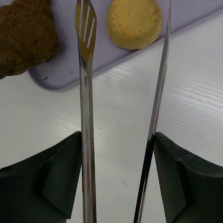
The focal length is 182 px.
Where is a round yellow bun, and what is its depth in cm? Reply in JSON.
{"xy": [134, 22], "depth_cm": 20.2}
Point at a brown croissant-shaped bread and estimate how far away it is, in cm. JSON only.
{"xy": [20, 39], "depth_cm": 18.8}
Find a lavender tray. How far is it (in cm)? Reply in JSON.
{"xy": [65, 70], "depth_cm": 24.7}
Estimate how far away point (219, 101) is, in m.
0.249
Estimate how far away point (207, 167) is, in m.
0.074
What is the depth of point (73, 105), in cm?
25.8
